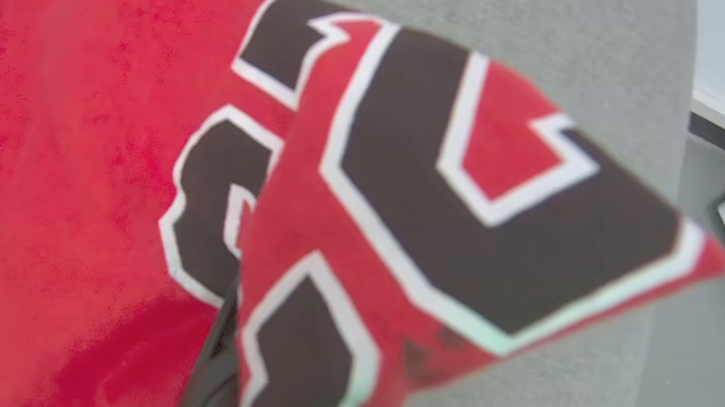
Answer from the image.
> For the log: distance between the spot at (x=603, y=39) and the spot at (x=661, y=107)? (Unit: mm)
The distance is about 50 mm.
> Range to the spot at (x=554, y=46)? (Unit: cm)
About 26.4 cm from the camera.
